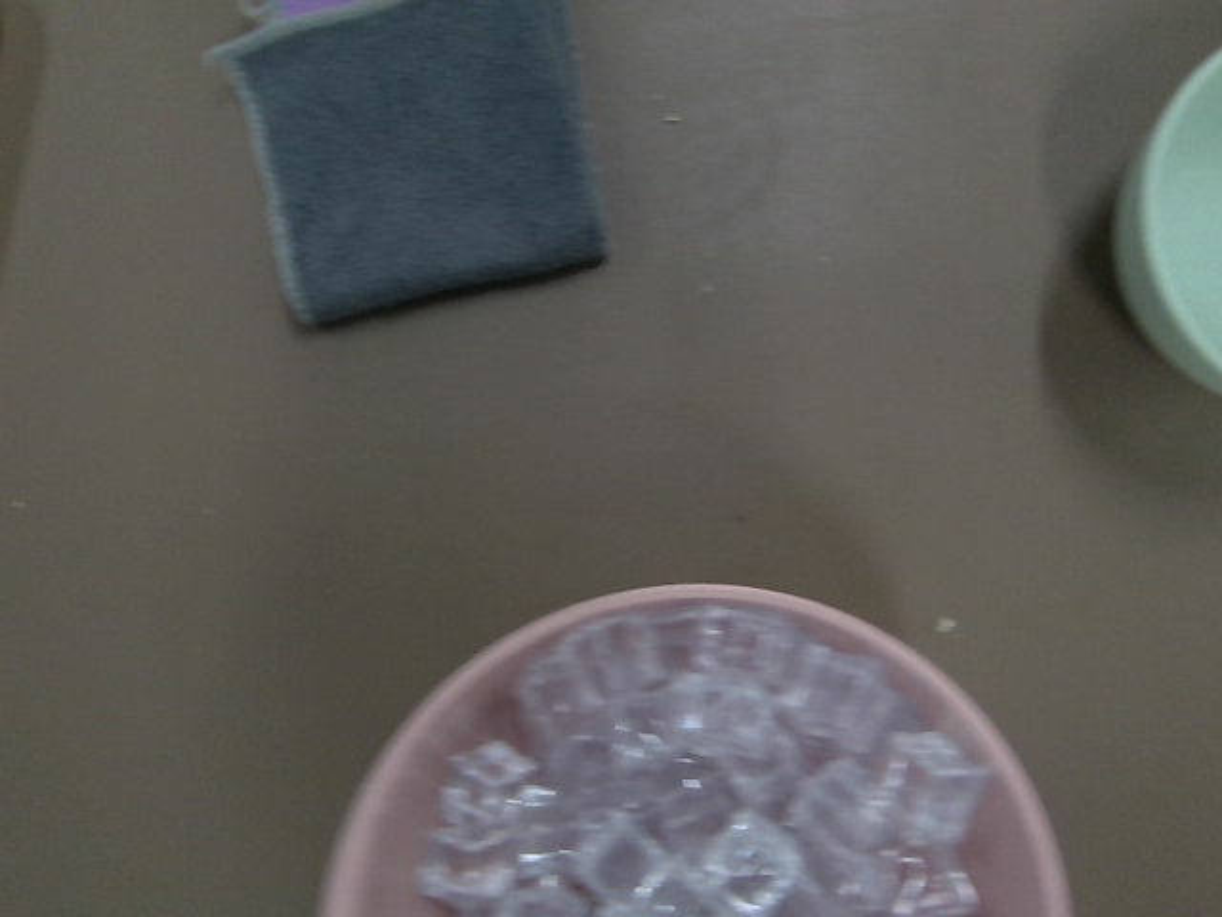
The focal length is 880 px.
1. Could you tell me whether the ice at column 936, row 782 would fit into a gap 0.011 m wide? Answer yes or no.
No.
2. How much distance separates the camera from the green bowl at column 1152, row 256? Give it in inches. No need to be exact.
12 in.
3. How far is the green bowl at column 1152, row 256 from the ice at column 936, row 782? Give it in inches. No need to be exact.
7 in.
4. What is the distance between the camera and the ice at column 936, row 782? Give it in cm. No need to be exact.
26 cm.
